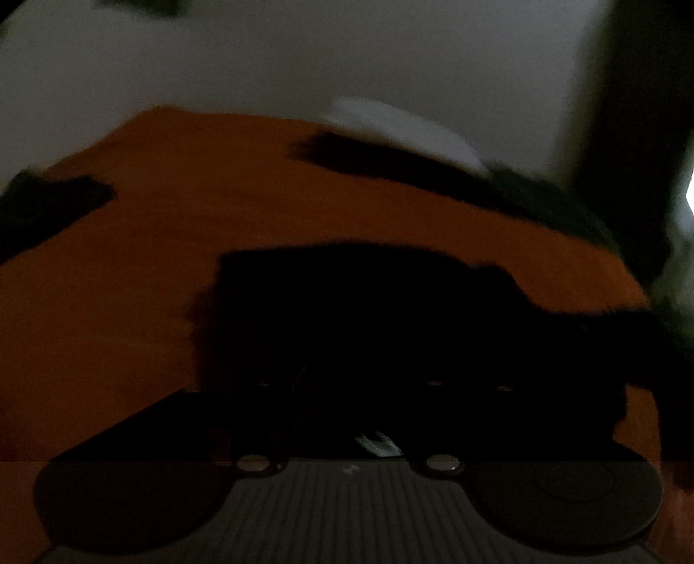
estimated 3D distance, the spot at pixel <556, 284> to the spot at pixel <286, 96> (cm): 103.4
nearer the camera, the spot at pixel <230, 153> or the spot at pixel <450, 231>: spot at pixel <450, 231>
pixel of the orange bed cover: <152, 269>
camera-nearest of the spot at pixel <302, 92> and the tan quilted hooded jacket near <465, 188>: Not in the image.
